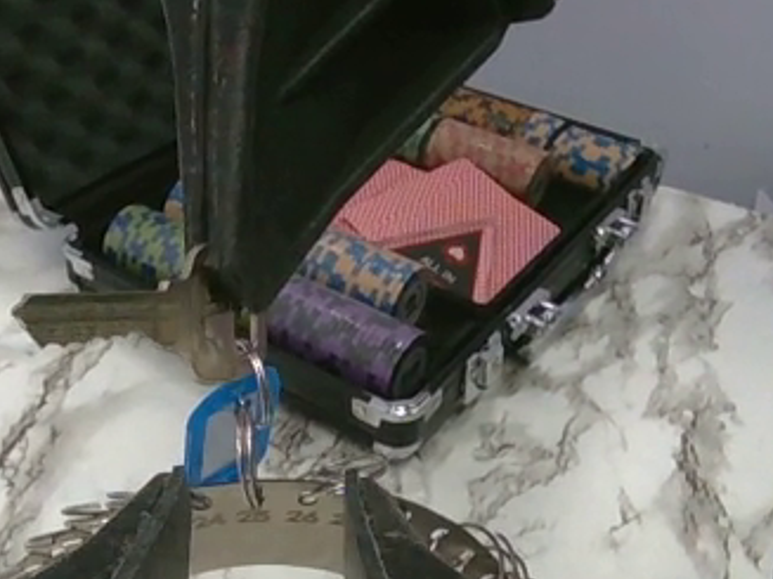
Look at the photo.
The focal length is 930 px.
If this scene were split into depth-ordered layers for compositing, would the layer for the red card pack seen at (x=447, y=218) sit above the layer for the key seen at (x=173, y=315)?
=> no
Sweeping a sheet leftward across the whole view, which ends up covered last: the red card pack seen at (x=447, y=218) or the key seen at (x=173, y=315)?
=> the key
To get the red card pack seen at (x=447, y=218) sliding toward the key seen at (x=173, y=315), which side of it do I hit, left or right, camera view?
=> right
